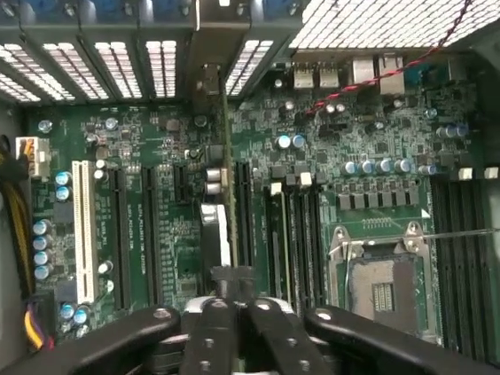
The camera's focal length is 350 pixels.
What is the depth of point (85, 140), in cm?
22.7
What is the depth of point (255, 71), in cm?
18.5
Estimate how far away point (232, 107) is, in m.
0.241
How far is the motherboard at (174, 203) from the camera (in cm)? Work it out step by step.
Physical span: about 27.7 cm
Edge pixels: (32, 203), (431, 205)
Span in the image = sqrt((431 - 32)^2 + (205 - 203)^2) = 399 px
Depth = focal length * physical span / span in the image = 350 * 27.7 / 399 = 24.3 cm
